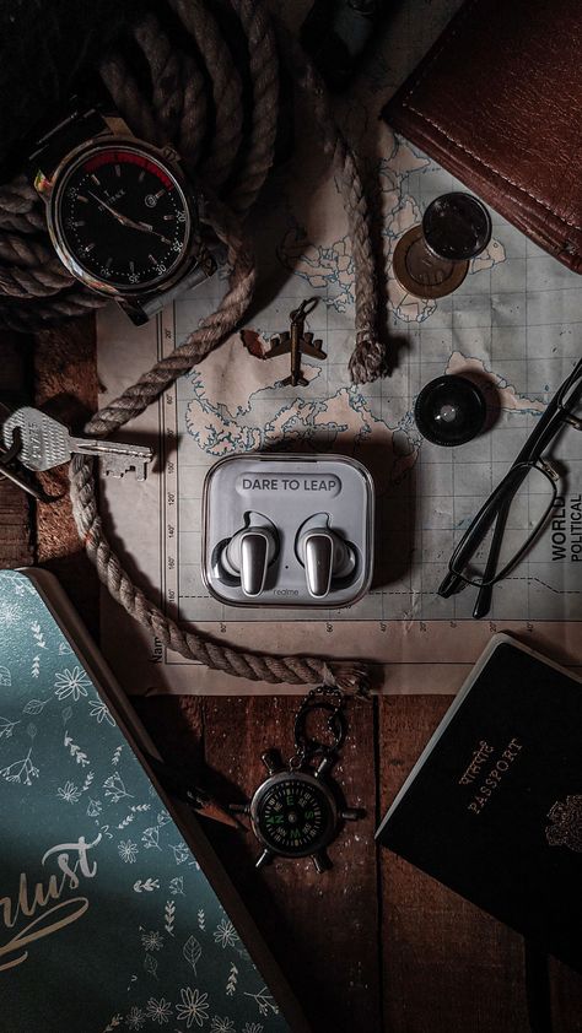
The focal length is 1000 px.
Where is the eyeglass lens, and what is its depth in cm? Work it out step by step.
Position in the image: (515, 525)
Opposite edges: (469, 582), (543, 471)
Apparent span = sqrt((543 - 469)**2 + (582 - 471)**2) = 133 px
Actual span ~ 5.0 cm
Distance = focal length * actual span / apparent span = 1000 * 5.0 / 133 = 37.6 cm
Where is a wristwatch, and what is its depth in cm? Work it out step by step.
Position in the image: (118, 211)
Opposite edges: (62, 118), (172, 299)
Apparent span = sqrt((172 - 62)**2 + (299 - 118)**2) = 212 px
Actual span ~ 7.0 cm
Distance = focal length * actual span / apparent span = 1000 * 7.0 / 212 = 33.0 cm
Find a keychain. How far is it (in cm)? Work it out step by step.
Position in the image: (301, 789)
Opposite edges: (284, 855), (328, 688)
Apparent span = sqrt((328 - 284)**2 + (855 - 688)**2) = 173 px
Actual span ~ 6.5 cm
Distance = focal length * actual span / apparent span = 1000 * 6.5 / 173 = 37.6 cm
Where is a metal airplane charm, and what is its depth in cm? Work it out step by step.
Position in the image: (297, 344)
Opposite edges: (291, 384), (308, 298)
Apparent span = sqrt((308 - 291)**2 + (384 - 298)**2) = 88 px
Actual span ~ 3.3 cm
Distance = focal length * actual span / apparent span = 1000 * 3.3 / 88 = 37.5 cm
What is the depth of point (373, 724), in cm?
38.5
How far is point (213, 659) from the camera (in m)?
0.377
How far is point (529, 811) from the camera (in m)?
0.369
